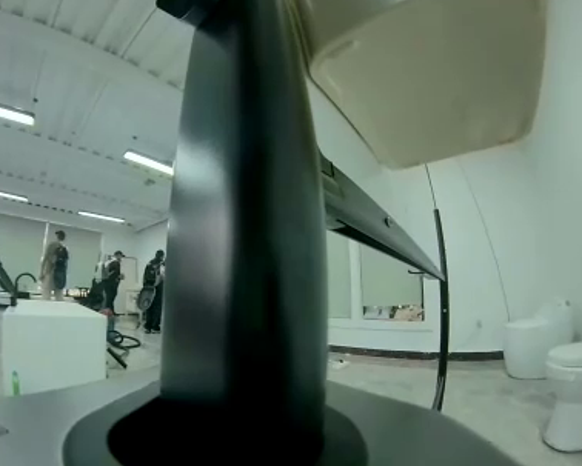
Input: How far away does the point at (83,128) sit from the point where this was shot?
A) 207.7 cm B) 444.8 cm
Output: A)
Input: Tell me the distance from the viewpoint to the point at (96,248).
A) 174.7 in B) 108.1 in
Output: A)
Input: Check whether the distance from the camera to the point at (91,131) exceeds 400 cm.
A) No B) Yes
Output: A)
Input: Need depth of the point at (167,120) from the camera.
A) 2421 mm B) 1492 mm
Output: A)
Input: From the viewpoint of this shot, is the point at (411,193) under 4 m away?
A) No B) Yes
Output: B)
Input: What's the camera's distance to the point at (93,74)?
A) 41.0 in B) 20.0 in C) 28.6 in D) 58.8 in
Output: D)
